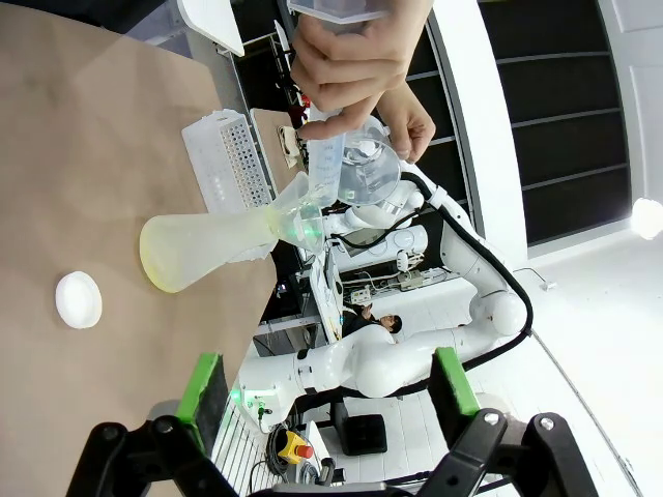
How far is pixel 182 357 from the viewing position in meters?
0.46

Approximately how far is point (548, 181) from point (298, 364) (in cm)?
496.8

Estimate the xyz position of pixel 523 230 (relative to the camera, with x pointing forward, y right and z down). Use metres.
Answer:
(4.700, 2.677, -0.343)

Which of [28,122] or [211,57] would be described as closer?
[28,122]

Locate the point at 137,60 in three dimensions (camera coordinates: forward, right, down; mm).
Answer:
(489, -310, -313)

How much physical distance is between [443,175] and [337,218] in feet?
10.92

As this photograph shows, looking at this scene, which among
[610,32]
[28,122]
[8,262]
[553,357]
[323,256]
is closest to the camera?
[8,262]

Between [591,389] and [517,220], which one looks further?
[517,220]

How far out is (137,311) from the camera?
39.3cm

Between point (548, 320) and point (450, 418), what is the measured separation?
14.203 ft

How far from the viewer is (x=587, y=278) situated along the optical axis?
401.1 cm

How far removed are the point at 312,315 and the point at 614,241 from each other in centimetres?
500.3

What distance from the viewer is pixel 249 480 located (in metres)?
0.78

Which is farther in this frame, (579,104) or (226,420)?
(579,104)

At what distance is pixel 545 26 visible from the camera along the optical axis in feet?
12.13

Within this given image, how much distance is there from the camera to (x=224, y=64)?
3.96 m

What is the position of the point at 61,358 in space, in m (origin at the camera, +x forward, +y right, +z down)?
(0.259, -0.234, 0.090)

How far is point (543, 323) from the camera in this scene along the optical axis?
3.65m

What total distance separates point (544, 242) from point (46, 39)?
5.77 meters

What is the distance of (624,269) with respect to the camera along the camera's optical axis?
12.613ft

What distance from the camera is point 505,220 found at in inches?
183.81

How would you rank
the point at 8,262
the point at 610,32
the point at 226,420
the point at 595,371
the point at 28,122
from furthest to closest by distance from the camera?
the point at 610,32, the point at 595,371, the point at 226,420, the point at 28,122, the point at 8,262

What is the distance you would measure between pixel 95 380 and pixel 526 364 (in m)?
3.75
